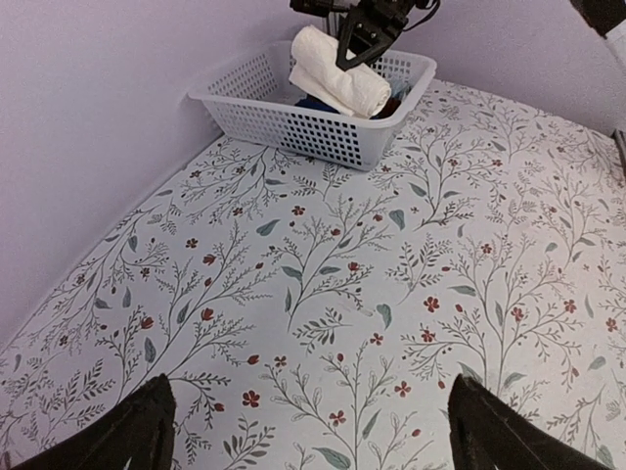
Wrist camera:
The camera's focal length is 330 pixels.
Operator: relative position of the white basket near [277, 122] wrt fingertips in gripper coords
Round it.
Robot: Left by 2 inches; up by 1 inch; forward by 16 inches.
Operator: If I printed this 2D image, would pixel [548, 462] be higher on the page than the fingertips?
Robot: No.
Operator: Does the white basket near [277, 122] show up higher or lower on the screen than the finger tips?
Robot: In the picture, the white basket near [277, 122] appears higher than the finger tips.
